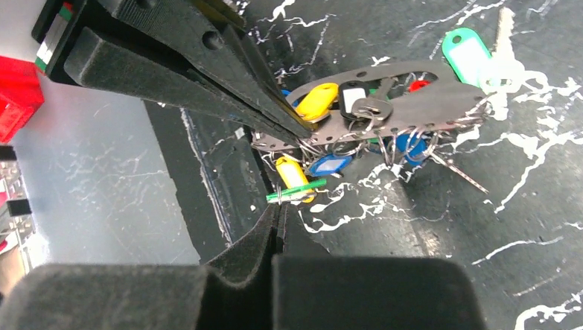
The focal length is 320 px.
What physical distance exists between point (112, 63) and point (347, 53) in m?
0.179

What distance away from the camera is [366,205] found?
0.254 meters

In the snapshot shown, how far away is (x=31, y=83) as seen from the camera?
522 millimetres

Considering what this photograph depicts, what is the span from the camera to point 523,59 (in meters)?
0.198

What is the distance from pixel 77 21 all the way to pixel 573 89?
0.835 ft

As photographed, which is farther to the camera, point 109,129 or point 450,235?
point 109,129

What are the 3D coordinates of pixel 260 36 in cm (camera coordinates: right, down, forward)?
(-2.8, -11.9, 30.1)

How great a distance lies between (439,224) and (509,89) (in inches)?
3.93

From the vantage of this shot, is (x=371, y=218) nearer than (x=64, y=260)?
Yes

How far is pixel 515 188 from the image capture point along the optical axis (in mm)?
203

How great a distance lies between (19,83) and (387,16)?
1.846 ft

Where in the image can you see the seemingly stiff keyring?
(443, 105)

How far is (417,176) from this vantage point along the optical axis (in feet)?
0.766

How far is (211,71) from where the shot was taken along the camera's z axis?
15.5cm

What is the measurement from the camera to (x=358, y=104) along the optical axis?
19.7 centimetres

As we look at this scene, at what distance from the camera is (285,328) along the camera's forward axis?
0.029m

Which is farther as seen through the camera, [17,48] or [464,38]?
[464,38]

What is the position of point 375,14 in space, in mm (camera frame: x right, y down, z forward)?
(64, -114, 245)
